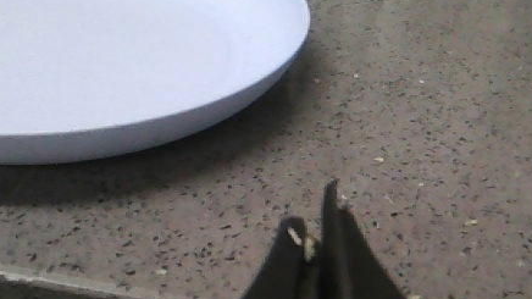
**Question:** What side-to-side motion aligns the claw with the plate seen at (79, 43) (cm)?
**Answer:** 11.9 to the left

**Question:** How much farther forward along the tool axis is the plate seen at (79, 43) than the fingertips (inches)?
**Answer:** 7.7

